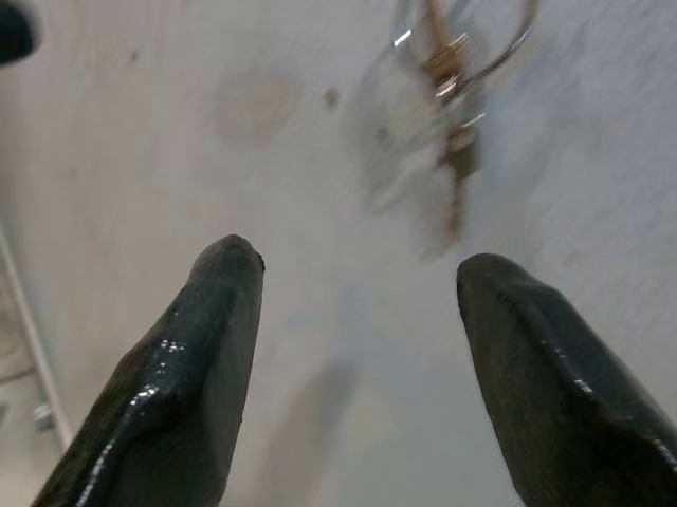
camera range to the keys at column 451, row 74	15.2 centimetres.
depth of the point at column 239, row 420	8.0 centimetres.
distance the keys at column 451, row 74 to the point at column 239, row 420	13.2 centimetres.
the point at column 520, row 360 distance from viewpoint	7.1 centimetres.
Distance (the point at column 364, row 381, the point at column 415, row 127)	12.2 centimetres.
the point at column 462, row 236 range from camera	15.9 centimetres.
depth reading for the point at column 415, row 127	16.8 centimetres.
